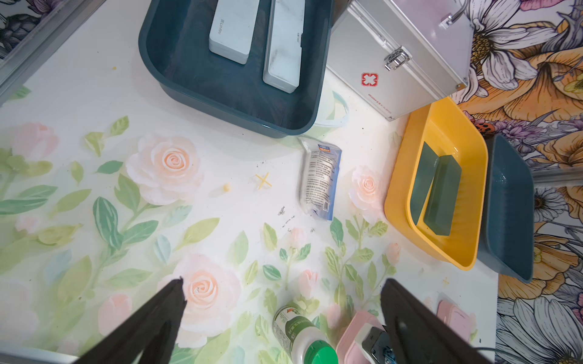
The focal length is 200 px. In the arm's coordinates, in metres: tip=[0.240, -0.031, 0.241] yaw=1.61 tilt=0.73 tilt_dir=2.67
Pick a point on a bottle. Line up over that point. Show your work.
Bottle: pixel (300, 338)
Where the gripper would land: (222, 234)
Error right in the picture ≈ 0.091 m
Error up in the picture ≈ -0.118 m
Picture right, in the arm's axes = (cos(yaw), sin(yaw)) = (cos(1.61), sin(1.61)) = (-0.039, 0.999)
Picture up, in the arm's axes = (-sin(yaw), cos(yaw)) = (-0.999, -0.039)
Move = error right × picture right + error up × picture up = 0.091 × (-0.039, 0.999) + (-0.118) × (-0.999, -0.039) = (0.114, 0.096) m
Target = tip + move = (0.240, -0.031) + (0.114, 0.096) = (0.354, 0.065) m
Distance to move = √(0.114² + 0.096²) = 0.149 m
Lined up already (within 0.02 m)? 0.149 ≥ 0.02, so no
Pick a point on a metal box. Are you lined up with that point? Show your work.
Metal box: pixel (399, 52)
Where the gripper would land: (222, 234)
Error right in the picture ≈ 0.273 m
Error up in the picture ≈ 0.289 m
Picture right, in the arm's axes = (cos(yaw), sin(yaw)) = (cos(1.61), sin(1.61)) = (-0.039, 0.999)
Picture up, in the arm's axes = (-sin(yaw), cos(yaw)) = (-0.999, -0.039)
Move = error right × picture right + error up × picture up = 0.273 × (-0.039, 0.999) + 0.289 × (-0.999, -0.039) = (-0.299, 0.261) m
Target = tip + move = (0.240, -0.031) + (-0.299, 0.261) = (-0.059, 0.230) m
Distance to move = √((-0.299)² + 0.261²) = 0.397 m
Lined up (within 0.02 m)? 0.397 ≥ 0.02, so no
